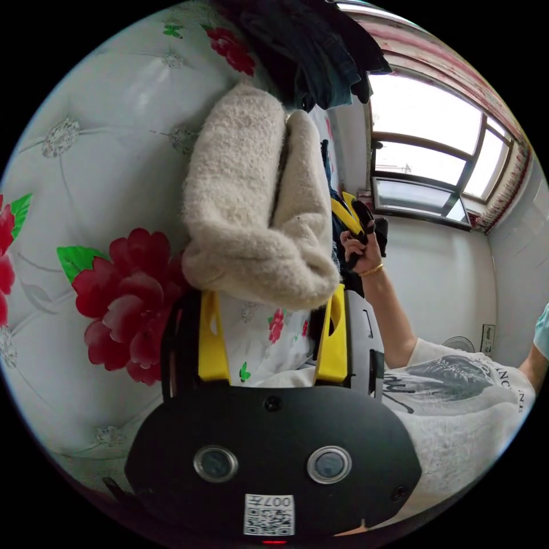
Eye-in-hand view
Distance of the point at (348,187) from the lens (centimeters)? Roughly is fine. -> 181 centimeters
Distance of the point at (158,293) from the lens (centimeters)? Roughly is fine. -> 12 centimeters
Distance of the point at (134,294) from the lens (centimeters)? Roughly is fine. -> 10 centimeters
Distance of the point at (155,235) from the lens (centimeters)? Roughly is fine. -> 11 centimeters
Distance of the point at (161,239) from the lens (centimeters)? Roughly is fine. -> 11 centimeters
